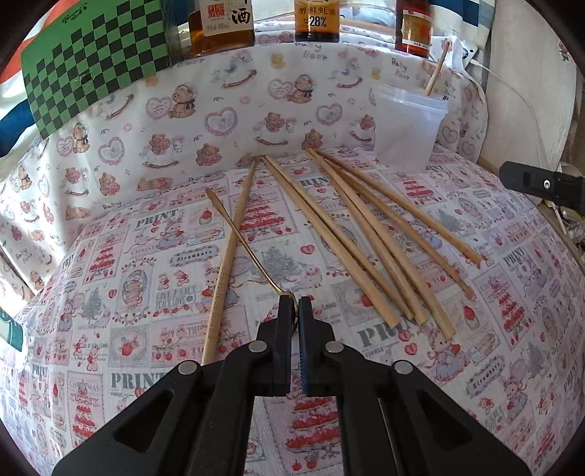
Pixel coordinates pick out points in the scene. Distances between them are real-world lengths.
Between the spot at <400, 228> and the spot at <434, 185>, how far is it? Tell me briefly.

approx 10.9 centimetres

how far away is the spot at <400, 228> from the camera in this shot
Tell me briefly.

Depth: 18.2 centimetres.

the spot at <243, 175> or the spot at <369, 304> nearer to camera
Answer in a sentence.

The spot at <369, 304> is nearer the lens.

Let me know the depth of the spot at <298, 169>. Answer in a sentence.

That's 25.3 centimetres.

Distance, the spot at <317, 148> to the spot at <243, 175>? Tell me briefly.

Approximately 10.9 centimetres.

Tell me the distance between the camera and the spot at <317, 148>. Tell me briefly.

Maybe 28.1 centimetres.

Camera-to-spot at <383, 152> range? Tell me briefly.

25.2 centimetres or so.

